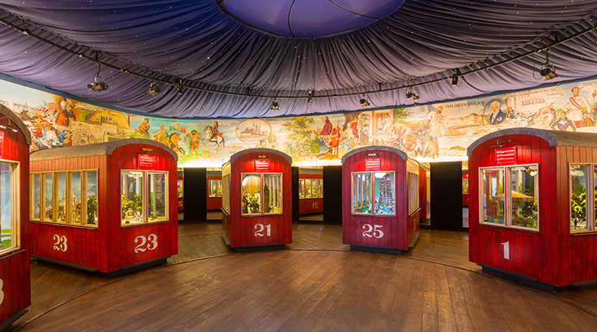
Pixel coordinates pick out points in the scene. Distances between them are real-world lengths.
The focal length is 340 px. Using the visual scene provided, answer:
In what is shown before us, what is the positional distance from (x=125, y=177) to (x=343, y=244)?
6331 millimetres

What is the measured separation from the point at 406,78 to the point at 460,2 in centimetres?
420

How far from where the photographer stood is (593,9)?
5.87 meters

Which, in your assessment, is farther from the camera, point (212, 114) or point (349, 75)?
point (212, 114)

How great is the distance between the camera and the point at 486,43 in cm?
722

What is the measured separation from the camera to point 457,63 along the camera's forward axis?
8482 mm

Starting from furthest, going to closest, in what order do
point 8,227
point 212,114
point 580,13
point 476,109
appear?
1. point 212,114
2. point 476,109
3. point 580,13
4. point 8,227

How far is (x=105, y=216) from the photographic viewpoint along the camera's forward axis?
21.8 feet

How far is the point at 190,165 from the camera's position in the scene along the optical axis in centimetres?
1495

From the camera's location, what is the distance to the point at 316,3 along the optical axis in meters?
6.02

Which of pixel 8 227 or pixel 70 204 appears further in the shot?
pixel 70 204

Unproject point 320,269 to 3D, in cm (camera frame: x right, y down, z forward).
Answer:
(48, 226, 741)

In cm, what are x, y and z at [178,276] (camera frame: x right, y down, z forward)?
(-243, 225, 685)

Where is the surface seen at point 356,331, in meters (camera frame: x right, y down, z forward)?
(0.75, 2.15, 4.44)

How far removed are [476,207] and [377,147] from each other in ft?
9.05

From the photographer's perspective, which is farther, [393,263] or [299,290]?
[393,263]

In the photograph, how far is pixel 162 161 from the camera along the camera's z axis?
25.4ft

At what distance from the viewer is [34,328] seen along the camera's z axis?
14.5ft

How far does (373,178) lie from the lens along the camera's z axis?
29.9 ft

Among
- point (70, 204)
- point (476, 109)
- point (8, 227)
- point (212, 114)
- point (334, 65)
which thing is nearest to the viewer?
point (8, 227)

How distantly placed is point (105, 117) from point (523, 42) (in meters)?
12.6

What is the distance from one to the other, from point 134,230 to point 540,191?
789 centimetres

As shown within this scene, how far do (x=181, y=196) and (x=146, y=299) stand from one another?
11.7m
